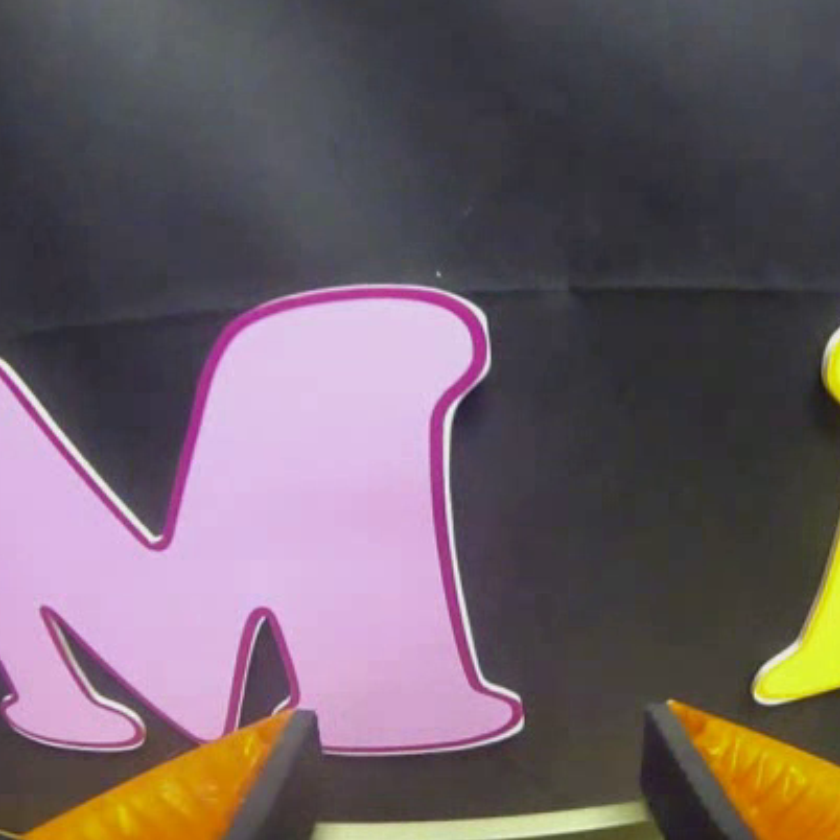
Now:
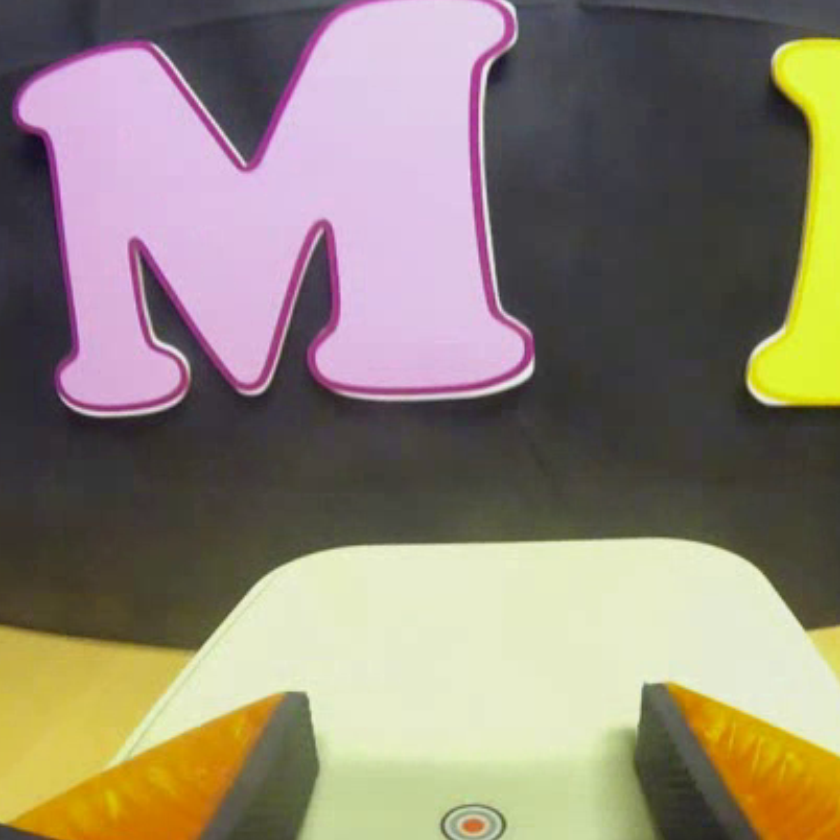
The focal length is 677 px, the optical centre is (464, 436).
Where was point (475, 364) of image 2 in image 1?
[457, 726]
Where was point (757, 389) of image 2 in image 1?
[763, 696]
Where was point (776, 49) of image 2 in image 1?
[830, 335]
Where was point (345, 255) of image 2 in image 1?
[296, 642]
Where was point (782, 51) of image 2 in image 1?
[838, 338]
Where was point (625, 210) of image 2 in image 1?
[630, 564]
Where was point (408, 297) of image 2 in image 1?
[376, 674]
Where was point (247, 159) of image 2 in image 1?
[154, 534]
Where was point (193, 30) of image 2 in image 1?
[47, 336]
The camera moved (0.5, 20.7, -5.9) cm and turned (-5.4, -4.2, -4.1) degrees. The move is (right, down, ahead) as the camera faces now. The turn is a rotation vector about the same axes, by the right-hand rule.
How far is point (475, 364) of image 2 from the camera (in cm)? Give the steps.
Match in image 1: (457, 726)
Lens distortion: too large to triangulate
Estimated depth ≈ 43.5 cm
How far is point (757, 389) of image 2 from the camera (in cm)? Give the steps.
Match in image 1: (763, 696)
Lens distortion: too large to triangulate
Estimated depth ≈ 43.9 cm
